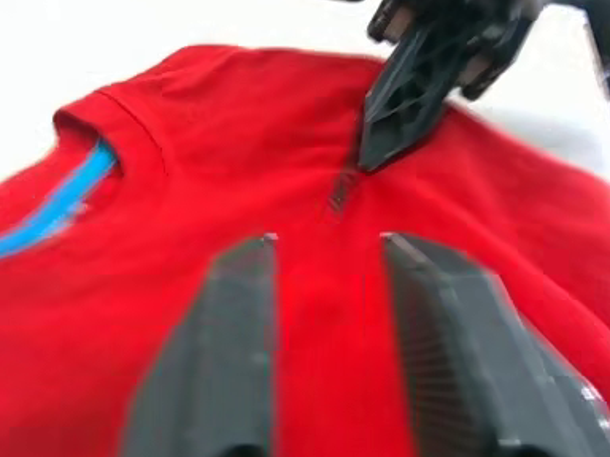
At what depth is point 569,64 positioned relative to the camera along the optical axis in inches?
18.36

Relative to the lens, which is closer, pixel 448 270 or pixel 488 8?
pixel 448 270

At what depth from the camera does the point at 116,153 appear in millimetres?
232

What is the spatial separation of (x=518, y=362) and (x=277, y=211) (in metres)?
0.145

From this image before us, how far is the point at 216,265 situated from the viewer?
0.081m

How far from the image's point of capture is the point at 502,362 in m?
0.067

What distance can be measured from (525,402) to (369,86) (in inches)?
8.35

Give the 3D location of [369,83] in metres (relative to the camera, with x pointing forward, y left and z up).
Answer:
(0.267, -0.027, 0.062)

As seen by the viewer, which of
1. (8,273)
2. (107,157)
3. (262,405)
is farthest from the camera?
(107,157)

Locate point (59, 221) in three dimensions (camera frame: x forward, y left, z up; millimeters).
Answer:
(199, 80, 2)

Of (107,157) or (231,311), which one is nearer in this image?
(231,311)

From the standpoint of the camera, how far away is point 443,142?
253mm

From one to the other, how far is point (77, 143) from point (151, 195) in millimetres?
55

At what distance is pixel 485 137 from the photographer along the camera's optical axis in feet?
0.866

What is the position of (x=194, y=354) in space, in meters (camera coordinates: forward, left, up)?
(0.066, 0.012, -0.013)

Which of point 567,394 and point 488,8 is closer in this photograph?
point 567,394

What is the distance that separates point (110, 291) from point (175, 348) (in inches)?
4.15

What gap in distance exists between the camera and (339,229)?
8.10 inches

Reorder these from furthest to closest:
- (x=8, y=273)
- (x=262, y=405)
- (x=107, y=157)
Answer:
(x=107, y=157)
(x=8, y=273)
(x=262, y=405)

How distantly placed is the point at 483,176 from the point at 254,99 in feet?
0.317

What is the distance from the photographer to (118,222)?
19.7 cm

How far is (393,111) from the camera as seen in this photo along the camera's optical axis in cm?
24.6

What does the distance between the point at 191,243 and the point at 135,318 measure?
1.45 inches
